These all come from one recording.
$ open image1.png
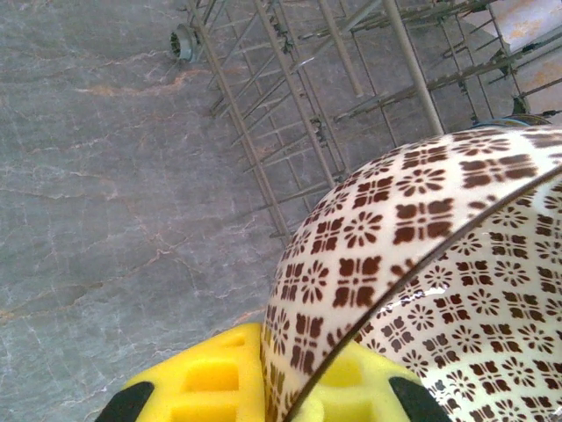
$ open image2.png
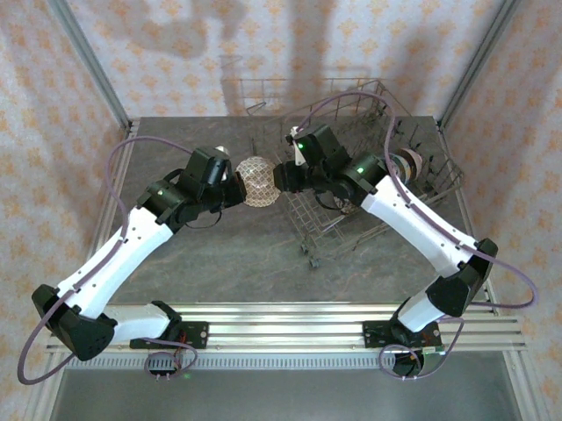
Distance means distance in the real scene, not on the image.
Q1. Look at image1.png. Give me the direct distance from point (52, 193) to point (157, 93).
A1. Roughly 13.8 centimetres

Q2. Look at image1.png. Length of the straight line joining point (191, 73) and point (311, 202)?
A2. Roughly 19.8 centimetres

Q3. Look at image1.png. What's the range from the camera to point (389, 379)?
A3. Roughly 6.2 centimetres

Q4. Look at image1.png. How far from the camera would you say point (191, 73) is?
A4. Roughly 37.1 centimetres

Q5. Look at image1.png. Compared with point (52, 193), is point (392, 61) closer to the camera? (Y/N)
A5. N

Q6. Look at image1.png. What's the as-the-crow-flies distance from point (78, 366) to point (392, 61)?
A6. Roughly 55.2 centimetres

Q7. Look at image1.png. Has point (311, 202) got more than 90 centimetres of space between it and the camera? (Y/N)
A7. N

